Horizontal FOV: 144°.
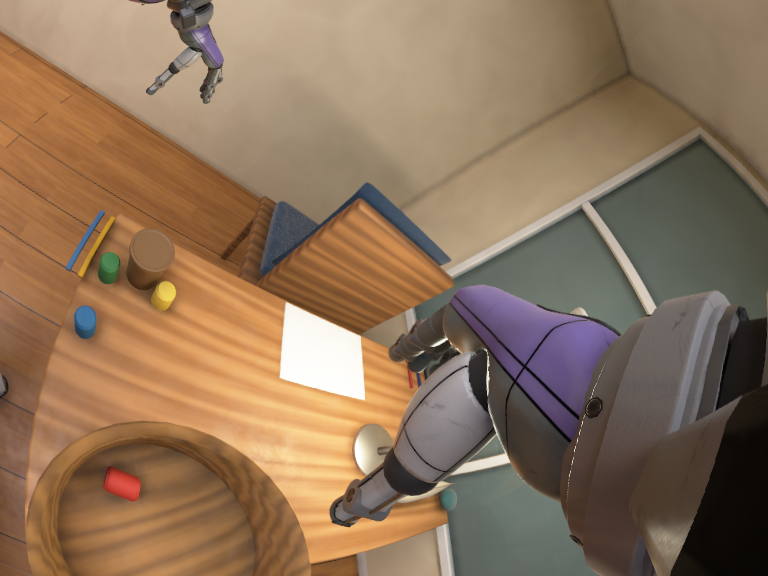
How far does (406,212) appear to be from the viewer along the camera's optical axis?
2.156 m

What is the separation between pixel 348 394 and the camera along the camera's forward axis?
829 mm

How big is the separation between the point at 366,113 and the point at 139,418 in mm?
1764

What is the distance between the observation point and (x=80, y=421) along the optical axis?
0.924ft

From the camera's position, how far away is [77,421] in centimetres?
27.7

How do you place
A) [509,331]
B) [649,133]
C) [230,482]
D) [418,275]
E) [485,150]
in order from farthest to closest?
[485,150] > [649,133] > [418,275] > [230,482] > [509,331]

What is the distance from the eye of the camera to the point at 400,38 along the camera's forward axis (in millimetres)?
1222

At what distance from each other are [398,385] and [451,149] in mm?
1525

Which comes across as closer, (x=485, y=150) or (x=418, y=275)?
(x=418, y=275)

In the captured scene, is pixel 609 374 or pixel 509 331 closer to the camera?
pixel 609 374

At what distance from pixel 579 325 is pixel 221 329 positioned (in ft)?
2.251

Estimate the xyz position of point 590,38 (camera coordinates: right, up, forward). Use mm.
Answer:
(1267, 1531, 1108)

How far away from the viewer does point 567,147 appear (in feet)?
4.722

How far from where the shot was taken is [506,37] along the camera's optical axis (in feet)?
3.926

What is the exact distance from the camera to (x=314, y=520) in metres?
0.537

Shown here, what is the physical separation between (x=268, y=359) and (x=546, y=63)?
2.071 m

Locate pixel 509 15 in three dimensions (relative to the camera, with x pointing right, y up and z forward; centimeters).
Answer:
(68.2, 148.0, 108.3)

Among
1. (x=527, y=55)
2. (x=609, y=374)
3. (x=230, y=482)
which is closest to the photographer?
(x=609, y=374)

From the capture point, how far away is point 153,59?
1.018 metres

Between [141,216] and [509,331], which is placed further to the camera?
[141,216]

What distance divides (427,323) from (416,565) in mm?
1548

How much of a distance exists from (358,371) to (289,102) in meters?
1.497

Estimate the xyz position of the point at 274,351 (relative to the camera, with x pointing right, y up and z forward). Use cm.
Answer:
(-26.8, -15.5, 70.2)
